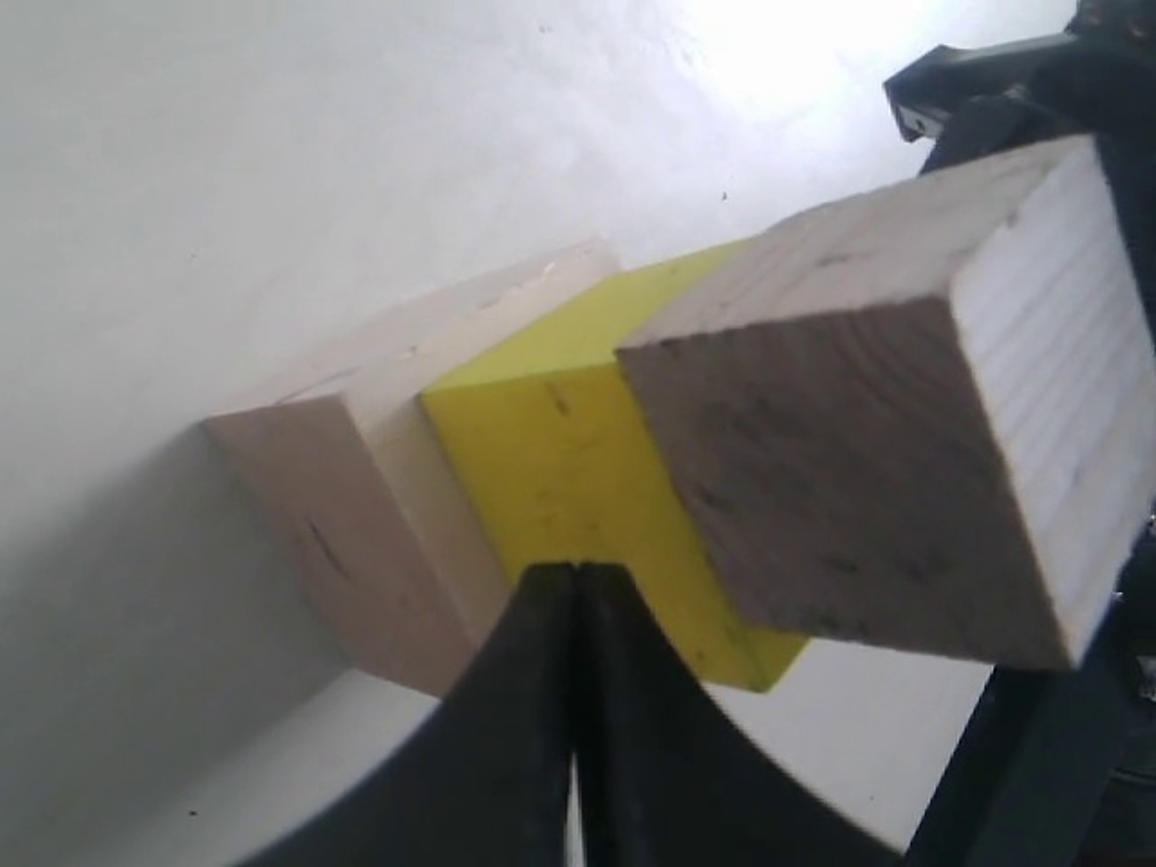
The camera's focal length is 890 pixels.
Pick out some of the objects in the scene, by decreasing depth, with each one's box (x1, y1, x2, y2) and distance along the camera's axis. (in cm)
wooden block: [208, 242, 618, 695]; 17.7 cm
yellow block: [423, 244, 806, 692]; 15.4 cm
wooden block: [620, 139, 1156, 668]; 10.1 cm

